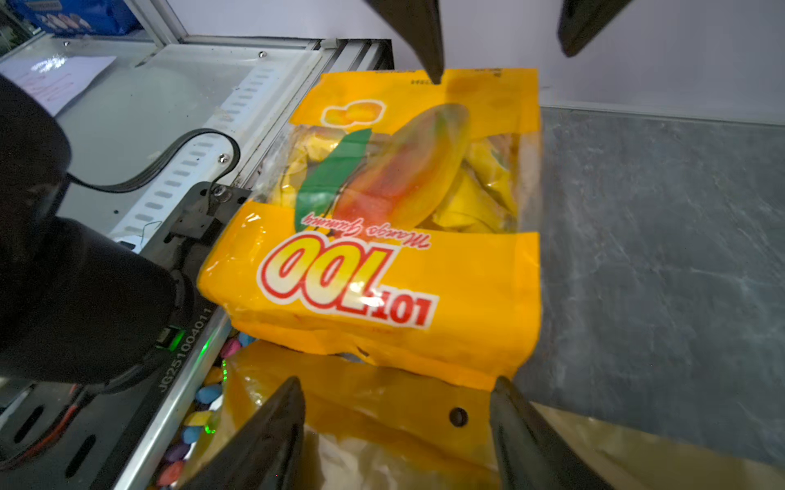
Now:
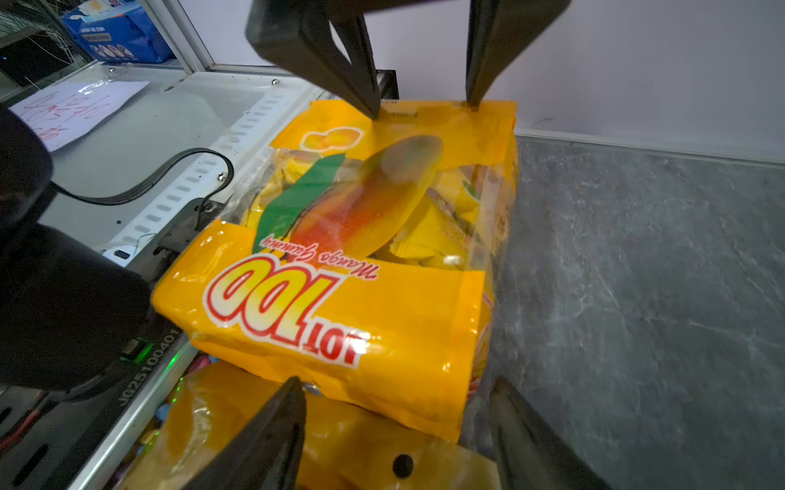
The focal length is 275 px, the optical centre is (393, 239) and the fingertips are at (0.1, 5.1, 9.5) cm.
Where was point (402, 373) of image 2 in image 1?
[473, 329]
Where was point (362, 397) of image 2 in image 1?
[417, 359]
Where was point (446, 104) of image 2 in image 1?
[468, 72]
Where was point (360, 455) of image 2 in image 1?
[416, 410]
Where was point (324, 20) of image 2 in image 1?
out of view
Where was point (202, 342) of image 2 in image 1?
[246, 323]
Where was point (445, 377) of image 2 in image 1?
[516, 328]
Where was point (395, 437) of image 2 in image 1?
[445, 393]
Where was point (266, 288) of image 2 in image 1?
[323, 263]
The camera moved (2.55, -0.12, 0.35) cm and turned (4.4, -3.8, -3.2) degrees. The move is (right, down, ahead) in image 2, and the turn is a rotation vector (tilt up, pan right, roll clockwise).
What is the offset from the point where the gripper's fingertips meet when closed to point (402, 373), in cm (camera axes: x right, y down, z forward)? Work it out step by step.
Match in image 1: (473, 329)
Lens distortion: small
Without the rotation = (473, 329) rotated by (-4.4, 3.8, 3.2) degrees = (490, 360)
Shift in x = 490 - 402 = 88 px
Pixels from centre = 490 - 393 = 97 px
Depth = (focal length · move right - pixels from centre · move ahead) / shift = (275 · 2.55 - 97 · 0.35) / 88 = (701.25 - 33.95) / 88 = 667.3 / 88 = 7.6 cm
Right of the camera ≈ 0.3 cm
Down from the camera ≈ 3.4 cm
Offset = (right, down, depth) - fingertips = (0.3, 3.4, 7.6) - (0.1, 5.1, 9.5) = (0.2, -1.7, -1.9) cm
Between the fingers? no
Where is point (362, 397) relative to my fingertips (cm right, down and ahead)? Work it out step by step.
Match in image 1: (417, 359)
Lens distortion: small
Without the rotation = (417, 359) rotated by (-4.4, 3.8, 3.2) degrees = (429, 388)
Shift in x = 429 - 362 = 67 px
Pixels from centre = 429 - 393 = 36 px
Depth = (focal length · move right - pixels from centre · move ahead) / shift = (275 · 2.55 - 36 · 0.35) / 67 = (701.25 - 12.6) / 67 = 688.65 / 67 = 10.3 cm
Right of the camera ≈ -1.1 cm
Down from the camera ≈ 5.5 cm
Offset = (right, down, depth) - fingertips = (-1.1, 5.5, 10.3) - (0.1, 5.1, 9.5) = (-1.2, 0.4, 0.8) cm
Between the fingers? yes
